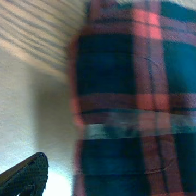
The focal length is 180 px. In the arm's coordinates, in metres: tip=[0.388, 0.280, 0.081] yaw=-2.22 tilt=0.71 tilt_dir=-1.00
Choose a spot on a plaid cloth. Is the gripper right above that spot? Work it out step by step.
Plaid cloth: at (147, 81)
Going straight down, the gripper lands at: (103, 154)
Offset right in the image ≈ 0.037 m
Offset up in the image ≈ 0.059 m
Image right, in the arm's axes = (cos(yaw), sin(yaw)) = (cos(-2.22), sin(-2.22)) = (-0.605, -0.797)
Image up, in the arm's axes = (-sin(yaw), cos(yaw)) = (0.797, -0.605)
Move = offset right · image right + offset up · image up = 0.037 · (-0.605, -0.797) + 0.059 · (0.797, -0.605) = (0.025, -0.065) m
Target = tip + move = (0.388, 0.280) + (0.025, -0.065) = (0.413, 0.215) m
Distance to move = √(0.025² + (-0.065)²) = 0.070 m
Lined up (within 0.02 m)? 0.070 ≥ 0.02, so no
